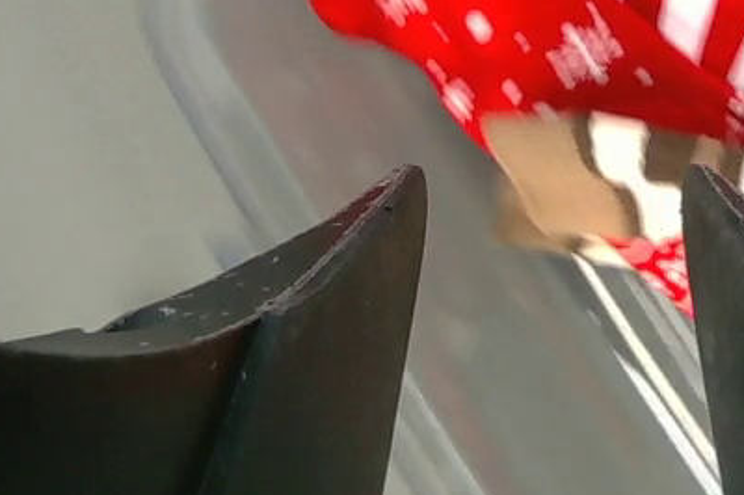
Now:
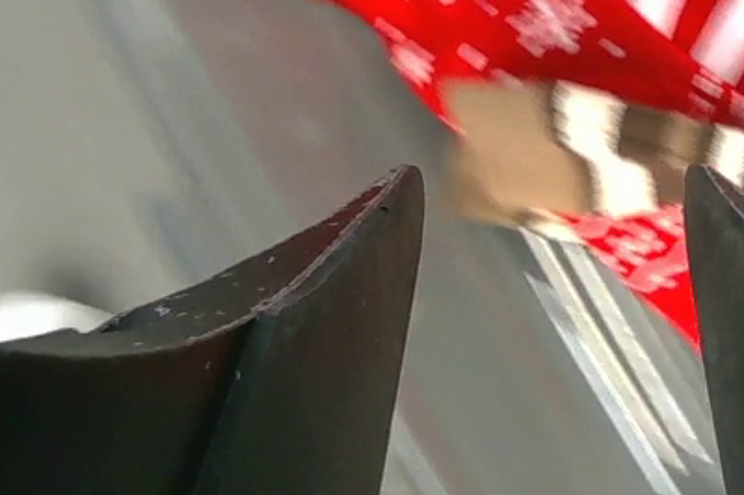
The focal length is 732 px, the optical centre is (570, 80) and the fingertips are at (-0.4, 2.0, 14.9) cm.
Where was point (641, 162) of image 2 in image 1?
[673, 185]
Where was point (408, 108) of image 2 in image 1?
[461, 146]
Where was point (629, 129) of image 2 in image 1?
[655, 153]
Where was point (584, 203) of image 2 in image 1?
[627, 228]
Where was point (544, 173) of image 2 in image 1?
[582, 200]
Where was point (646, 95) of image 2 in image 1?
[680, 121]
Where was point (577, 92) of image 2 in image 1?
[605, 120]
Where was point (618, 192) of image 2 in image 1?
[656, 216]
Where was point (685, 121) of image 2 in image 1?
[711, 144]
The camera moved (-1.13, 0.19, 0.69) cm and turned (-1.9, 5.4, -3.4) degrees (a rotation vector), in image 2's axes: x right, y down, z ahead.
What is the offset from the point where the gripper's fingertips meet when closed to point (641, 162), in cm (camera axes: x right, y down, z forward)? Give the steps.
Same point in image 1: (673, 185)
Lens distortion: small
With the camera's turn undone = (673, 185) rotated by (1.9, -5.4, 3.4) degrees = (598, 163)
Shift in x = 598 - 641 = -43 px
Pixels from centre = 598 - 570 = 28 px
Depth = (focal length × move right - pixels from centre × move ahead) / shift = (732 × (-1.13) - 28 × 0.69) / (-43) = (-827.16 - 19.32) / (-43) = -846.48 / (-43) = 19.7 cm
Right of the camera = (x - centre x) × depth / focal length = (641 - 570) × 19.7 / 732 = 1.9 cm
Down from the camera = (y - centre y) × depth / focal length = (162 - 80) × 19.7 / 732 = 2.2 cm
From the fingertips = (right, down, depth) - fingertips = (1.9, 2.2, 19.7) - (-0.4, 2.0, 14.9) = (2.3, 0.2, 4.8) cm
Would closing now pinch that exact spot? no
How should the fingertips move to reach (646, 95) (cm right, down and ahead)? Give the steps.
Same point in image 1: (680, 121)
Lens distortion: small
With the camera's turn undone = (680, 121) rotated by (1.9, -5.4, 3.4) degrees = (608, 101)
Shift in x = 608 - 646 = -38 px
Pixels from centre = 608 - 570 = 38 px
Depth = (focal length × move right - pixels from centre × move ahead) / shift = (732 × (-1.13) - 38 × 0.69) / (-38) = (-827.16 - 26.22) / (-38) = -853.38 / (-38) = 22.5 cm
Right of the camera = (x - centre x) × depth / focal length = (646 - 570) × 22.5 / 732 = 2.3 cm
Down from the camera = (y - centre y) × depth / focal length = (95 - 80) × 22.5 / 732 = 0.5 cm
From the fingertips = (right, down, depth) - fingertips = (2.3, 0.5, 22.5) - (-0.4, 2.0, 14.9) = (2.7, -1.5, 7.6) cm
Would closing now pinch that exact spot? no
